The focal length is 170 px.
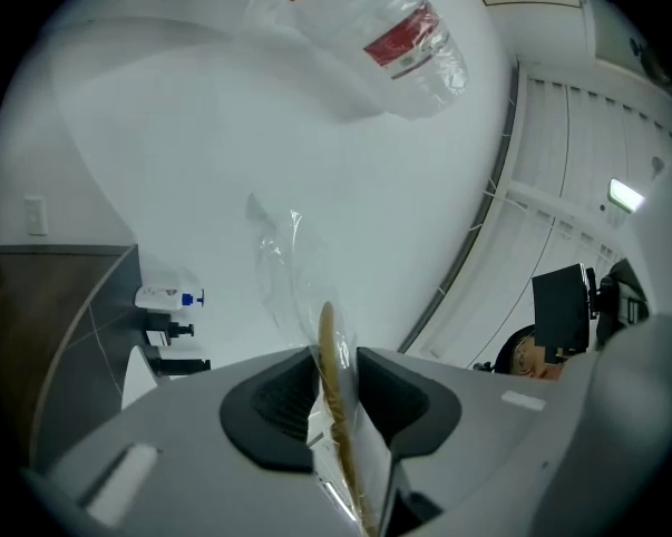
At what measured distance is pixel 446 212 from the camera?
877 millimetres

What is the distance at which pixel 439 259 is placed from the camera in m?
1.138

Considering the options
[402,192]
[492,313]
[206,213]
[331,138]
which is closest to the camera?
[206,213]

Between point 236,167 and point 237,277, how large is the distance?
284 millimetres

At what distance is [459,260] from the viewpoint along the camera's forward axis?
1.364 metres

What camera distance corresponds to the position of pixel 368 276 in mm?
749

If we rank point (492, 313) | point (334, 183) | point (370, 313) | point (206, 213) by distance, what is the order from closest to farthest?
point (206, 213), point (334, 183), point (370, 313), point (492, 313)

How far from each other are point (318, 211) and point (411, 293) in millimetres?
959

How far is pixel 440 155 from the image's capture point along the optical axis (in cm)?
62.2

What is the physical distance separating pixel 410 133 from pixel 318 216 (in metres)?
0.474

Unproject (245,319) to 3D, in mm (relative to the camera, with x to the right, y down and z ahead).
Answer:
(-301, 169, 509)

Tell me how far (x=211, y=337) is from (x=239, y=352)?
0.460 ft

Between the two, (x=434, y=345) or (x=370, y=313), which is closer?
(x=370, y=313)

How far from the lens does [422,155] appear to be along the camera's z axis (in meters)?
0.566

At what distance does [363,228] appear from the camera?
595 mm

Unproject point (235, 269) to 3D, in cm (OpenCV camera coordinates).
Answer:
(-27.3, 0.1, 41.8)

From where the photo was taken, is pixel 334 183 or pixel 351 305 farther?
pixel 351 305

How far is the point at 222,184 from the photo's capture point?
1.011ft

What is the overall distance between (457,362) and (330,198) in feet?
6.305

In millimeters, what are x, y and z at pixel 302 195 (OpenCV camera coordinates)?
(-89, -195, 422)

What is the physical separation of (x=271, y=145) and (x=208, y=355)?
0.699 metres

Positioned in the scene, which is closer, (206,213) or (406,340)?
(206,213)

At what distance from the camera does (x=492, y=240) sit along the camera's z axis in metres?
1.186
